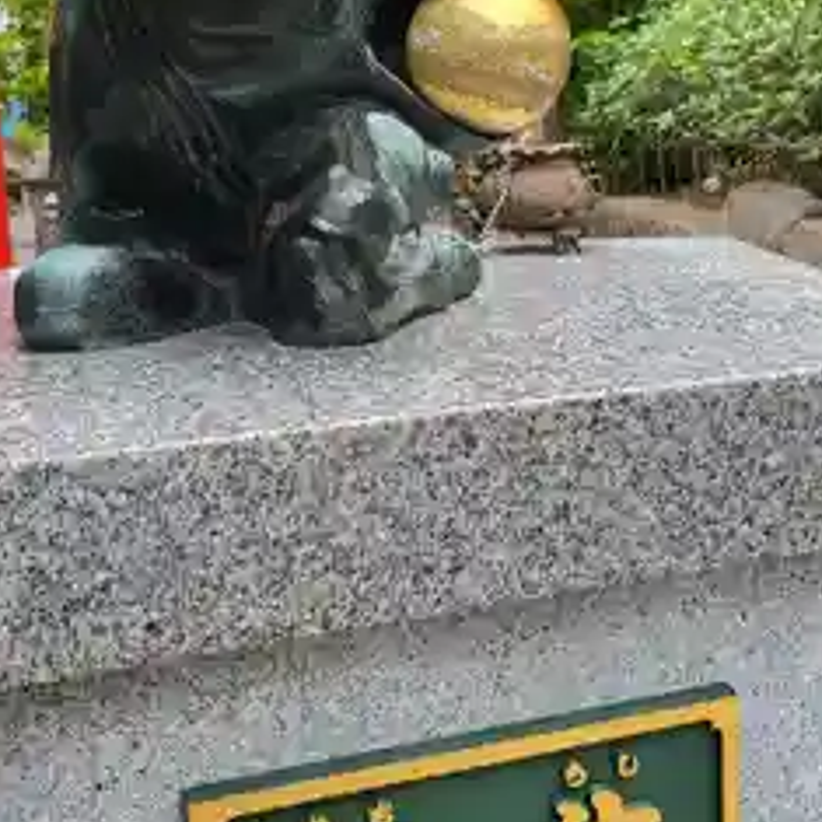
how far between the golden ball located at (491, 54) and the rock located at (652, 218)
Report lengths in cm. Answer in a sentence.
A string stretched from the golden ball located at (491, 54) to the rock located at (652, 218) would measure 295.3 cm.
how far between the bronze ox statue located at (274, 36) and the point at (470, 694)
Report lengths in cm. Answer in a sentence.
A string stretched from the bronze ox statue located at (274, 36) to the point at (470, 694) would measure 50.0 cm.
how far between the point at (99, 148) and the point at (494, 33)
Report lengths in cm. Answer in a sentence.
A string stretched from the point at (99, 148) to the point at (494, 33) would measure 32.8 cm.
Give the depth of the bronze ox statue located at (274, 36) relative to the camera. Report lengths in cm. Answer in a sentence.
Measured from the camera, the bronze ox statue located at (274, 36) is 151.0 cm away.
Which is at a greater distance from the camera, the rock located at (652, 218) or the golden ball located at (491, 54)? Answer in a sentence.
Comparing the golden ball located at (491, 54) and the rock located at (652, 218), the more distant object is the rock.
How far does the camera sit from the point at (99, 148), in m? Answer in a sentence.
The point at (99, 148) has a depth from the camera of 1.609 m.
